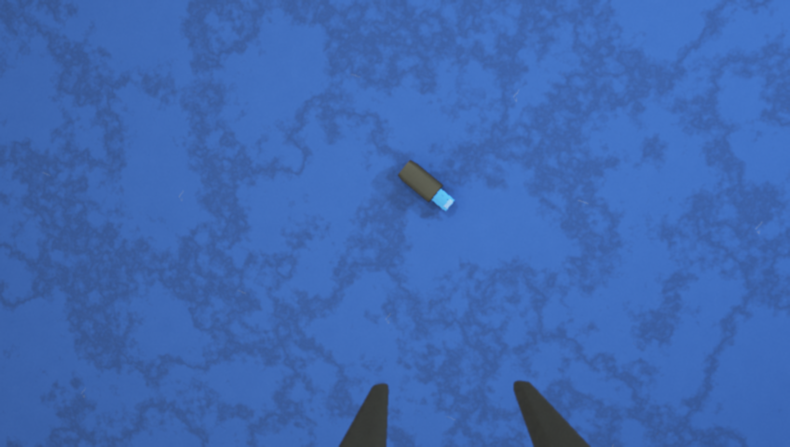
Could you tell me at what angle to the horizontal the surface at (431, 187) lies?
Approx. 2 deg.
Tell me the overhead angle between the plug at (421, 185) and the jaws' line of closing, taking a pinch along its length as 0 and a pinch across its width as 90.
Approx. 41 deg.
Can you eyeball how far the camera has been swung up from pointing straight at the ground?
Approx. 9 deg.
